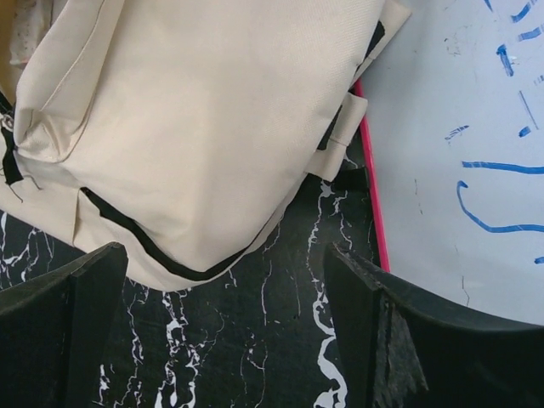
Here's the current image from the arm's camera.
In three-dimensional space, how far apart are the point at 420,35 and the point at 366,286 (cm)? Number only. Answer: 13.1
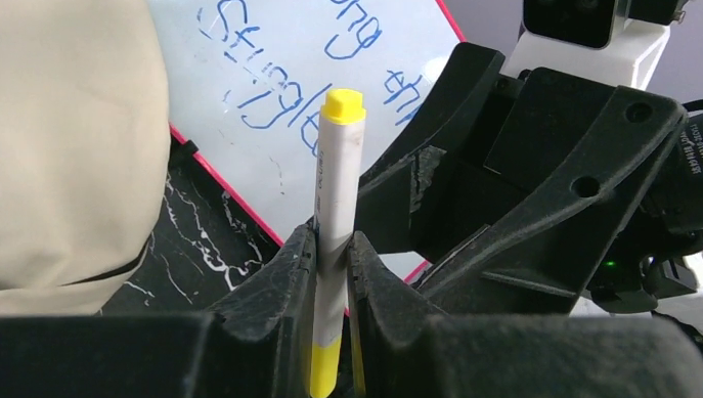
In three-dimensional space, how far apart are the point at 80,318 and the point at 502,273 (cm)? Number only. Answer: 14.2
